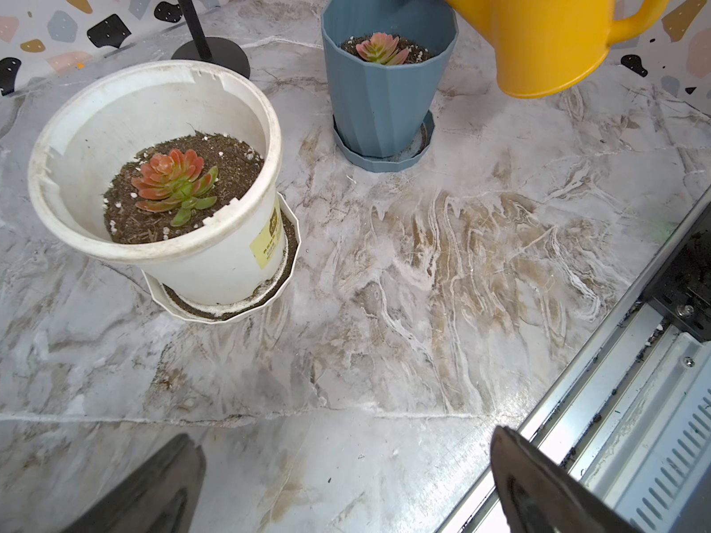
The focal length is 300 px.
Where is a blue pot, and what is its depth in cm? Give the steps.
Location: (382, 97)
Edges: (327, 78), (440, 78)
Apparent span = 440 - 327 = 113 px
Physical span: about 11.3 cm
Distance from the camera = focal length * physical span / apparent span = 300 * 11.3 / 113 = 30.0 cm
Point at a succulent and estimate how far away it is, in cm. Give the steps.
Location: (169, 184)
Edges: (159, 212), (197, 155)
Apparent span = sqrt((197 - 159)^2 + (212 - 155)^2) = 69 px
Physical span: about 5.3 cm
Distance from the camera = focal length * physical span / apparent span = 300 * 5.3 / 69 = 23.0 cm
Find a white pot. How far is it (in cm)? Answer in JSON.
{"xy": [148, 104], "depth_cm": 24.7}
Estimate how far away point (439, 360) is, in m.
0.299
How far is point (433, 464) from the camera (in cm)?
26.6
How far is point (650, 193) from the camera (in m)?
0.387
